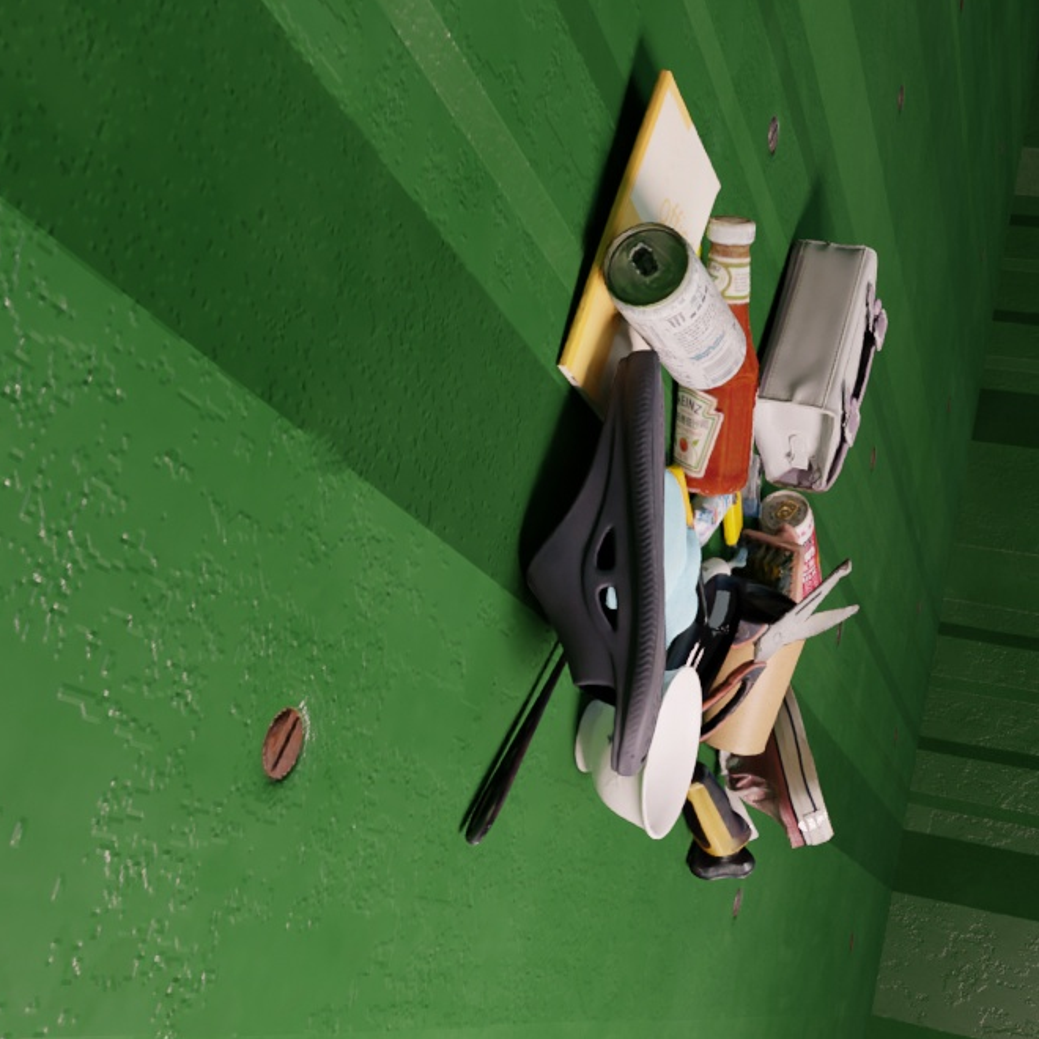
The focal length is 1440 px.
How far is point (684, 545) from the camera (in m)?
1.075
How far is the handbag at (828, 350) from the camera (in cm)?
136.6
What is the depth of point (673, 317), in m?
0.886
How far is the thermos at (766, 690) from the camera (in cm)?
126.8
